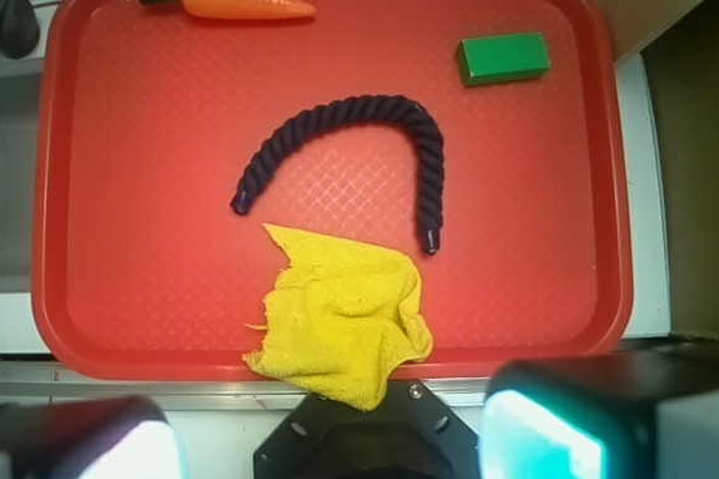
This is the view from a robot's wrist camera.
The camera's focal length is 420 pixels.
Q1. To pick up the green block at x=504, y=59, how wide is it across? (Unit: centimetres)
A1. 3.4 centimetres.

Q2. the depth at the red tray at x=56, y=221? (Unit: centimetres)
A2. 28.6 centimetres.

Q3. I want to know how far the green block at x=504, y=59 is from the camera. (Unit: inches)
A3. 11.4 inches.

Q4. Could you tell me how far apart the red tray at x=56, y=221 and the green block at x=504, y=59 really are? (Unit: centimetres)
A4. 34.2 centimetres.

